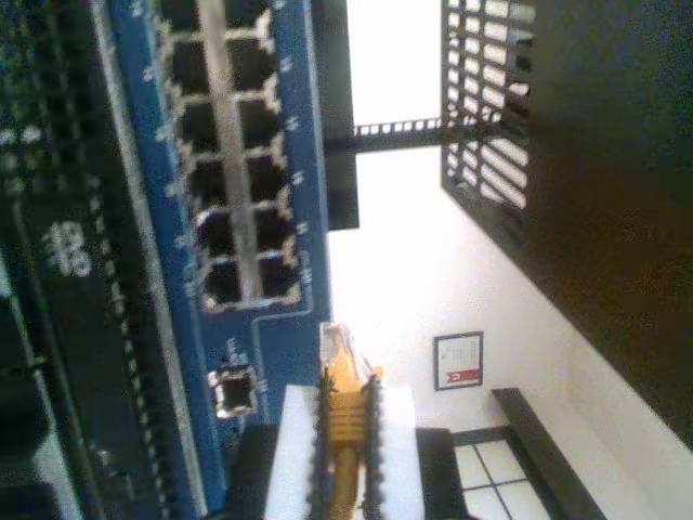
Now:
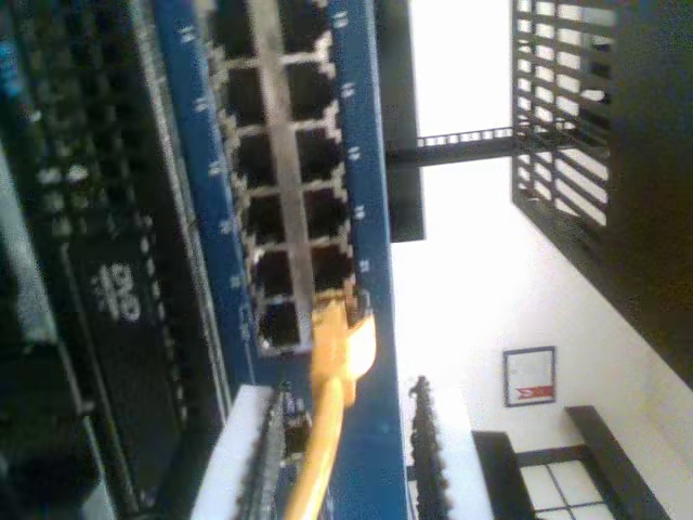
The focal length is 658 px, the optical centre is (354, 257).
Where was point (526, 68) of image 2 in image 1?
[455, 60]
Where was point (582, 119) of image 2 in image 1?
[505, 109]
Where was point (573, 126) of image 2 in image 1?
[499, 118]
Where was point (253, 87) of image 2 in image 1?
[198, 58]
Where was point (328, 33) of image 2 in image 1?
[268, 11]
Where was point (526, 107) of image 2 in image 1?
[455, 98]
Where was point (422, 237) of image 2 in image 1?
[356, 226]
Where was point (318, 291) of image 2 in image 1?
[259, 252]
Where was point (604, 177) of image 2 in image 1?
[524, 161]
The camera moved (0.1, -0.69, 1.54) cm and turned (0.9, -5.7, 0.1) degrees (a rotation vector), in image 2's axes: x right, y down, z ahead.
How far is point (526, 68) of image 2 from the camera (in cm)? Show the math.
Same point in image 1: (455, 60)
Lens distortion: small
Corrected for the turn = (455, 60) rotated by (-0.9, 5.7, -0.1) degrees = (522, 67)
Disparity in x = 522 - 526 = -4 px, too small to triangulate
Estimated depth ≈ 53.6 cm
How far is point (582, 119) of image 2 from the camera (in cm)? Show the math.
Same point in image 1: (505, 109)
Lens distortion: small
Corrected for the turn = (505, 109) rotated by (-0.9, 5.7, -0.1) degrees = (575, 115)
Disparity in x = 575 - 582 = -7 px, too small to triangulate
Estimated depth ≈ 43.3 cm
